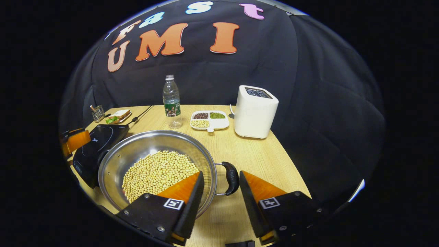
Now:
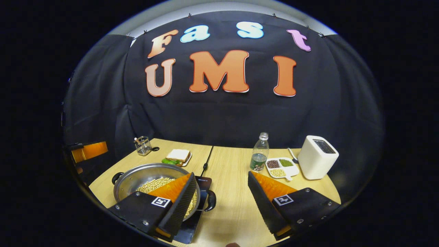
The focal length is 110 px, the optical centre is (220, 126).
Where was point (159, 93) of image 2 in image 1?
[115, 69]
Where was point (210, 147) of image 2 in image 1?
[150, 106]
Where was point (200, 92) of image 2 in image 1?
[143, 60]
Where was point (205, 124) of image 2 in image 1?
[148, 88]
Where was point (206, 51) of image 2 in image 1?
[153, 29]
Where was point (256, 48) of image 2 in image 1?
[197, 19]
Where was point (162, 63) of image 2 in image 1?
[120, 46]
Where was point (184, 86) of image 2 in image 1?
[133, 58]
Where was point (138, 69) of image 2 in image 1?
[104, 55]
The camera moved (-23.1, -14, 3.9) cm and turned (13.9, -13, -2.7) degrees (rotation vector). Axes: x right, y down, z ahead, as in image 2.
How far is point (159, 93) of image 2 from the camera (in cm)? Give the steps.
Match in image 1: (115, 69)
Lens distortion: too large to triangulate
Depth ≈ 63.2 cm
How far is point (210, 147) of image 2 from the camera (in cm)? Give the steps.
Match in image 1: (150, 106)
Lens distortion: too large to triangulate
Depth ≈ 62.1 cm
